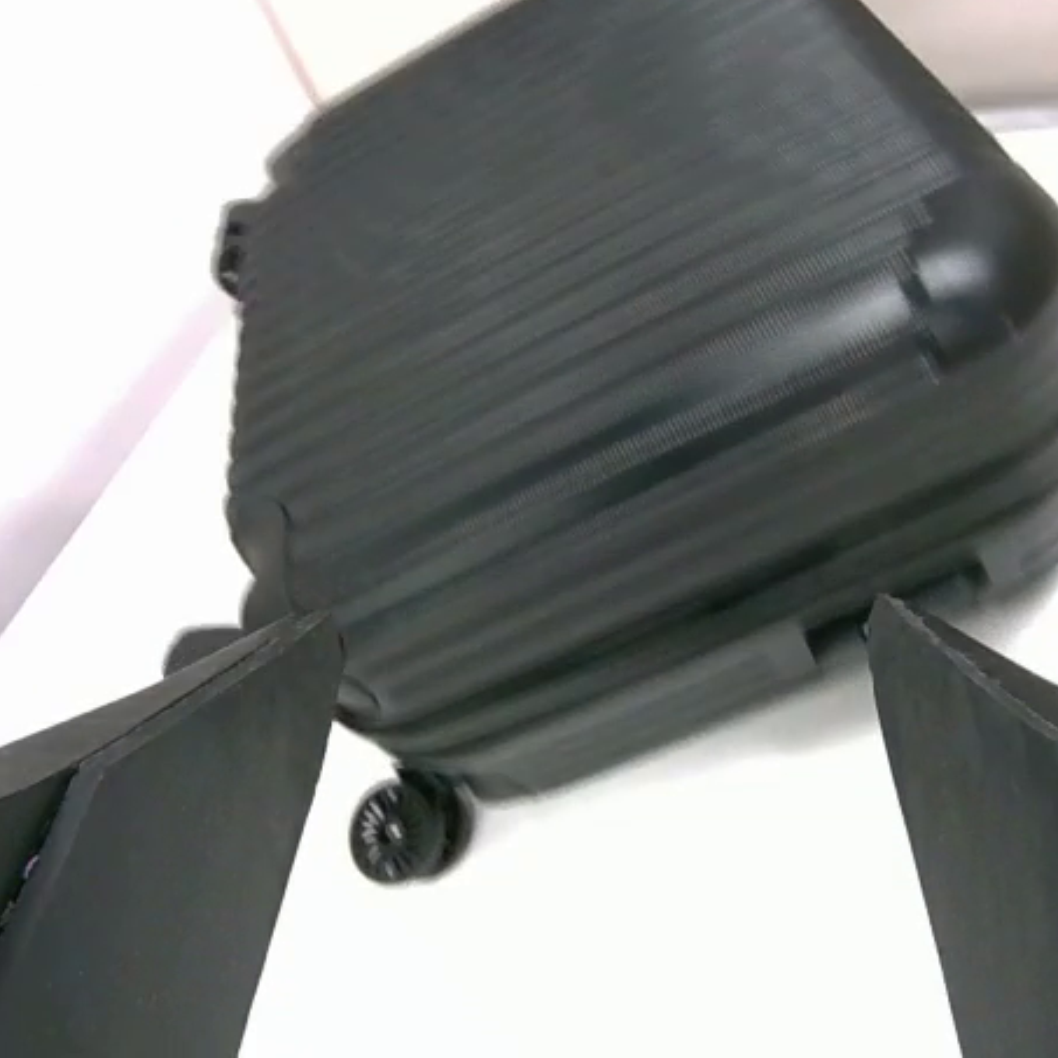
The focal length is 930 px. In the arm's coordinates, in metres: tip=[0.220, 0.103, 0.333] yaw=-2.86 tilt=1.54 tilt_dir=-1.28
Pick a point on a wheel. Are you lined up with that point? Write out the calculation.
Wheel: pixel (409, 825)
Going straight down, the gripper lands at: (924, 993)
Error right in the picture ≈ -0.236 m
Error up in the picture ≈ 0.089 m
Picture right, in the arm's axes = (cos(yaw), sin(yaw)) = (cos(-2.86), sin(-2.86)) = (-0.961, -0.278)
Picture up, in the arm's axes = (-sin(yaw), cos(yaw)) = (0.278, -0.961)
Move = error right * picture right + error up * picture up = -0.236 * (-0.961, -0.278) + 0.089 * (0.278, -0.961) = (0.252, -0.020) m
New position = tip + move = (0.220, 0.103) + (0.252, -0.020) = (0.472, 0.083) m
Length of the move = sqrt(0.252^2 + (-0.020)^2) = 0.253 m
Lined up (within 0.02 m)? 0.253 >= 0.02, so no
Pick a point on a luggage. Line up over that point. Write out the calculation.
Luggage: pixel (664, 335)
Going straight down, the gripper lands at: (924, 993)
Error right in the picture ≈ -0.022 m
Error up in the picture ≈ 0.183 m
Picture right, in the arm's axes = (cos(yaw), sin(yaw)) = (cos(-2.86), sin(-2.86)) = (-0.961, -0.278)
Picture up, in the arm's axes = (-sin(yaw), cos(yaw)) = (0.278, -0.961)
Move = error right * picture right + error up * picture up = -0.022 * (-0.961, -0.278) + 0.183 * (0.278, -0.961) = (0.072, -0.170) m
New position = tip + move = (0.220, 0.103) + (0.072, -0.170) = (0.292, -0.067) m
Length of the move = sqrt(0.072^2 + (-0.170)^2) = 0.185 m
Already lined up (within 0.02 m)? 0.185 >= 0.02, so no
